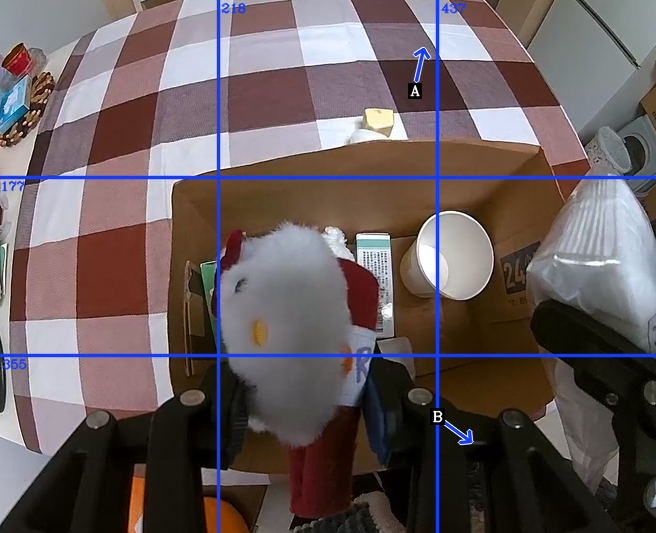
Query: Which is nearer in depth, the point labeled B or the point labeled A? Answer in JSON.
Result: {"estimate": "point labeled B"}
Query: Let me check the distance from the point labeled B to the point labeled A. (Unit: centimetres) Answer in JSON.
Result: {"estimate_cm": 52.2}
